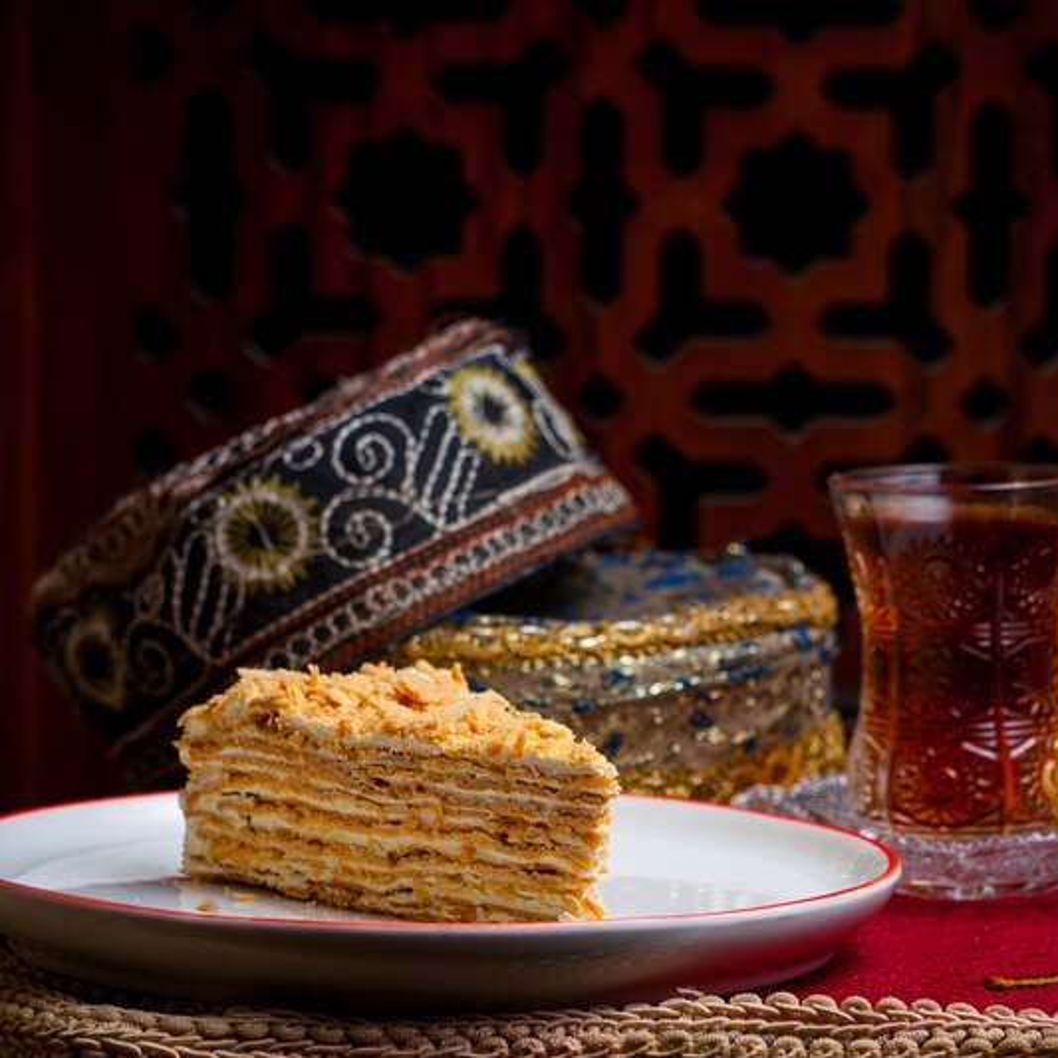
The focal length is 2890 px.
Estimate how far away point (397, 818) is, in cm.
64.2
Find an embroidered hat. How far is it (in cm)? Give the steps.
Pixel: (322, 534)
Endpoints: (48, 665), (566, 415)
Span in pixels = √((566 − 48)² + (665 − 415)²) = 575 px
Physical span ≈ 17.0 cm
Depth = focal length × physical span / span in pixels = 2890 × 17.0 / 575 = 85.4 cm
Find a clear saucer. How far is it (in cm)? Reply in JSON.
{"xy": [1007, 850], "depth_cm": 68.3}
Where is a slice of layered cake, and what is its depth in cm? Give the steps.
Pixel: (394, 798)
Endpoints: (183, 763), (608, 830)
Span in pixels = √((608 − 183)² + (830 − 763)²) = 430 px
Physical span ≈ 9.6 cm
Depth = focal length × physical span / span in pixels = 2890 × 9.6 / 430 = 64.5 cm
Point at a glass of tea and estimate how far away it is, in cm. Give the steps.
Pixel: (961, 646)
Endpoints: (957, 467), (965, 836)
Span in pixels = √((965 − 957)² + (836 − 467)²) = 369 px
Physical span ≈ 8.9 cm
Depth = focal length × physical span / span in pixels = 2890 × 8.9 / 369 = 69.7 cm
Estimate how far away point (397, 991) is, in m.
0.571
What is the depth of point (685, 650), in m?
0.843
